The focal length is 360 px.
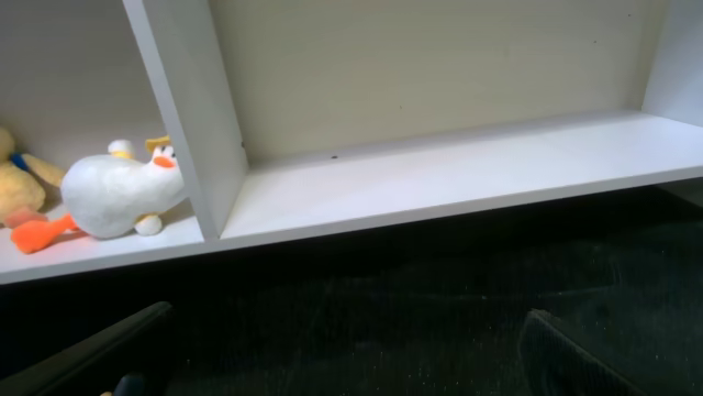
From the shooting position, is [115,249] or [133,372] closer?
[133,372]

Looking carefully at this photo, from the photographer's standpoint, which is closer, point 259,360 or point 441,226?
point 259,360

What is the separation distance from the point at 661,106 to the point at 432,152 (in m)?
0.301

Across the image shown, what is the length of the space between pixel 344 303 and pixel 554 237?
0.250m

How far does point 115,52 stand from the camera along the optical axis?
363 millimetres

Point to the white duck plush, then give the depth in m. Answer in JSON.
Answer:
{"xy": [115, 193], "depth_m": 0.297}

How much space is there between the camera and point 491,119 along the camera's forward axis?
0.460 meters

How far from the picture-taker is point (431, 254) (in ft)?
1.330

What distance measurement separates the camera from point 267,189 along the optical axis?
378 millimetres

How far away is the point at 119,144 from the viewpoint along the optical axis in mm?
325

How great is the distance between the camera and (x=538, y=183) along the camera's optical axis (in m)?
0.333

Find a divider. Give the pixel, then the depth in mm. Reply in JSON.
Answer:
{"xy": [187, 121], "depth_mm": 270}

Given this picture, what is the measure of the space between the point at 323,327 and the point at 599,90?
44.9 cm

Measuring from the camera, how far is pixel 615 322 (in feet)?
0.968

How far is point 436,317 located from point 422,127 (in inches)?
9.33

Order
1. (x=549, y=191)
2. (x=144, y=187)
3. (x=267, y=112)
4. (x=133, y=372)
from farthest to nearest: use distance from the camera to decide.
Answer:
1. (x=267, y=112)
2. (x=549, y=191)
3. (x=144, y=187)
4. (x=133, y=372)

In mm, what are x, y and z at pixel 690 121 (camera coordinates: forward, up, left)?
(413, 92, -393)

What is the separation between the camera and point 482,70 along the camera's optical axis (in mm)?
428

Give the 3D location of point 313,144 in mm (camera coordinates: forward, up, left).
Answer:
(447, 71, 45)
